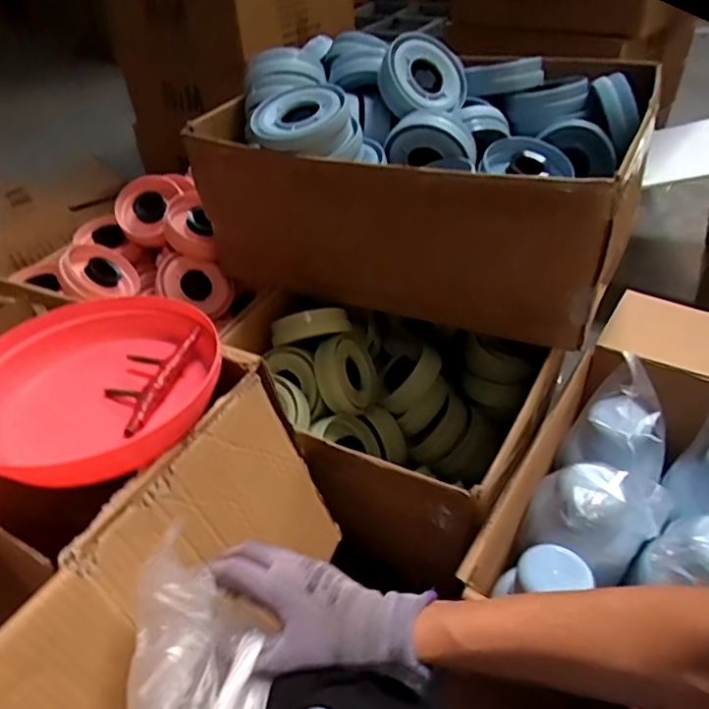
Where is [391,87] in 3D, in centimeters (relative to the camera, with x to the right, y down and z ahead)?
(5.6, -40.7, 84.9)

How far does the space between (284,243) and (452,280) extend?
0.277m

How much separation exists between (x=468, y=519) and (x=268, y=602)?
1.003 ft

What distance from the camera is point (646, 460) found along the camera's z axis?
0.712 m

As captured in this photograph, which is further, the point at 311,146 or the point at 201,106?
the point at 201,106

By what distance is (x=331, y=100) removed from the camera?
78.0 centimetres

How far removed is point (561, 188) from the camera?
2.031 feet

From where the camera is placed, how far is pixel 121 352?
0.570 meters

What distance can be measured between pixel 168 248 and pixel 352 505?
606 mm

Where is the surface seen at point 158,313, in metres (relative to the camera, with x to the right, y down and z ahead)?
(-0.206, -0.043, 0.585)

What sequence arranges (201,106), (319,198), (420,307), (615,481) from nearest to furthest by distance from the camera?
(615,481)
(319,198)
(420,307)
(201,106)

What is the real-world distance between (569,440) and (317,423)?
370 mm

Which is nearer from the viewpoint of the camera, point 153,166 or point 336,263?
point 336,263

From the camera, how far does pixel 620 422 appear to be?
73.9 cm

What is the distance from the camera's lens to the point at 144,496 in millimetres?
446

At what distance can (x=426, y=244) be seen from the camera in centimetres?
76.0

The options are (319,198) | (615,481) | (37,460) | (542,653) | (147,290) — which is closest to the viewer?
(542,653)

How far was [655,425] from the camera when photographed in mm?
732

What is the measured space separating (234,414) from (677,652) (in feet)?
1.233

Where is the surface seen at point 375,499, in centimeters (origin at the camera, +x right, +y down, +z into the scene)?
(2.6, 17.8, 68.5)

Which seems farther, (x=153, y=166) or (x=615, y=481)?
(x=153, y=166)

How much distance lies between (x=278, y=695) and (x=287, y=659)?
0.021 m

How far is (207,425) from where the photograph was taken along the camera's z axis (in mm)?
495
